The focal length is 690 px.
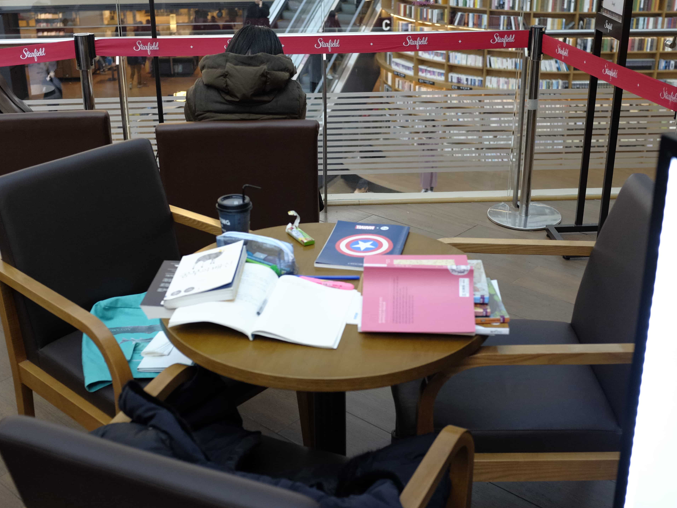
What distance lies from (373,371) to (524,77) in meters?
3.10

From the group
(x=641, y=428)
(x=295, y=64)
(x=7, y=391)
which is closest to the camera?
(x=641, y=428)

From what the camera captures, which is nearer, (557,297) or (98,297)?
(98,297)

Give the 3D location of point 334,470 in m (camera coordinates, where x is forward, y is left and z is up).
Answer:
(1.34, 0.01, -0.42)

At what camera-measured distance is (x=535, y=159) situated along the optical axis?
4.25 metres

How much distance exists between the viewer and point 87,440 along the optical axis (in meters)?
0.79

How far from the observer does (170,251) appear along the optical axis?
2114mm

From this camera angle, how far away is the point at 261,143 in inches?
101

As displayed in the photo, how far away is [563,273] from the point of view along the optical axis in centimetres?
323

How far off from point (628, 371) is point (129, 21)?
14.7 feet

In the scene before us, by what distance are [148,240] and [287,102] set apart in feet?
3.03

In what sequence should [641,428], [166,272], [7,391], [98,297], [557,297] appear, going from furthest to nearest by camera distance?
[557,297]
[7,391]
[98,297]
[166,272]
[641,428]

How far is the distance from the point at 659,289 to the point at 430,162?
11.9ft

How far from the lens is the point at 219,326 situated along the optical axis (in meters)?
1.44

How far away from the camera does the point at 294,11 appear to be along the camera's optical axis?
5057 millimetres

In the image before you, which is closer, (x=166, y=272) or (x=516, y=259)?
(x=166, y=272)

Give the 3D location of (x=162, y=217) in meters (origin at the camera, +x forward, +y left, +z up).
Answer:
(2.06, 0.53, 0.11)

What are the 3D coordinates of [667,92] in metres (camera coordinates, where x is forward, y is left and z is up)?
(2.93, -1.38, 0.68)

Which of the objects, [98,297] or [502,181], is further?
[502,181]

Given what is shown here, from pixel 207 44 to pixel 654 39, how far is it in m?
4.05

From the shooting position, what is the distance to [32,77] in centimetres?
419

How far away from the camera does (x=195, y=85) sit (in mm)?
2698

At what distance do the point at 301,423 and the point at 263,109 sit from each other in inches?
49.2
